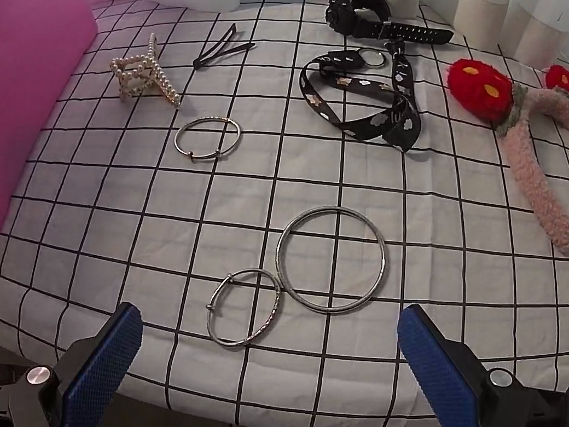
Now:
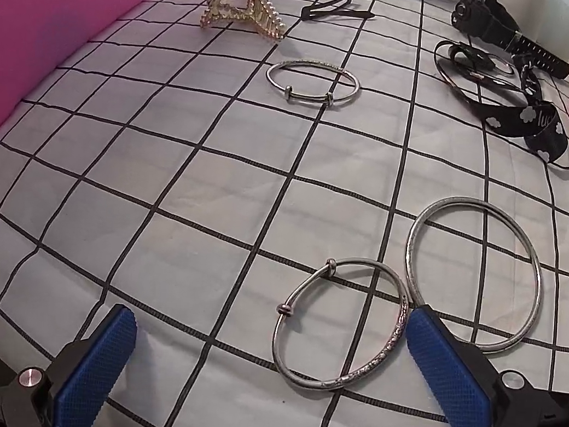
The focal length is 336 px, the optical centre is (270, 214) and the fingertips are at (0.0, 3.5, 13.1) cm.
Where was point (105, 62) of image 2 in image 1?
[61, 150]
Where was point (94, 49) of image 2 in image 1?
[48, 138]
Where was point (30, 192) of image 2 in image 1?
[48, 269]
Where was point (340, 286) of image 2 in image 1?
[239, 286]
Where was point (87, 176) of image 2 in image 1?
[82, 250]
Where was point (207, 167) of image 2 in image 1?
[151, 228]
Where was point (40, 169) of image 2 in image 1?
[49, 251]
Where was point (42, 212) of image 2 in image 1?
[62, 280]
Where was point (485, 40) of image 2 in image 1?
[356, 36]
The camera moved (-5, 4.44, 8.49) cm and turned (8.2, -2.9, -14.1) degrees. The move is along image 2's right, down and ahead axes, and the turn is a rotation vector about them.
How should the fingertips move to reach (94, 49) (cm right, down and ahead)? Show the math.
Match in image 1: (48, 138)
Lens distortion: noticeable, but triangulation still works here
Corrected for the turn = (48, 138) rotated by (-8.2, 2.9, 14.1) degrees = (96, 142)
Shift in y = 142 - 49 = 93 px
Pixels from centre = 142 - 214 = -72 px
Depth = (focal length × move down - pixels from centre × move ahead) / shift = (336 × 4.44 - (-72) × 8.49) / 93 = (1491.84 - (-611.28)) / 93 = 2103.12 / 93 = 22.6 cm
Right of the camera ≈ -14.6 cm
Down from the camera ≈ -13.6 cm
From the fingertips = (right, down, depth) - fingertips = (-14.6, -13.6, 22.6) - (0.0, 3.5, 13.1) = (-14.6, -17.1, 9.5) cm
Is that point where the fingertips would close? no
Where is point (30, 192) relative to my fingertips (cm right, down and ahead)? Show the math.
Match in image 1: (48, 269)
Lens distortion: noticeable, but triangulation still works here
Corrected for the turn = (48, 269) rotated by (-8.2, 2.9, 14.1) degrees = (55, 263)
Shift in y = 263 - 192 = 71 px
Pixels from centre = 263 - 214 = 49 px
Depth = (focal length × move down - pixels from centre × move ahead) / shift = (336 × 4.44 - 49 × 8.49) / 71 = (1491.84 - 416.01) / 71 = 1075.83 / 71 = 15.2 cm
Right of the camera ≈ -13.4 cm
Down from the camera ≈ -1.2 cm
From the fingertips = (right, down, depth) - fingertips = (-13.4, -1.2, 15.2) - (0.0, 3.5, 13.1) = (-13.4, -4.7, 2.1) cm
Is that point where the fingertips would close? no
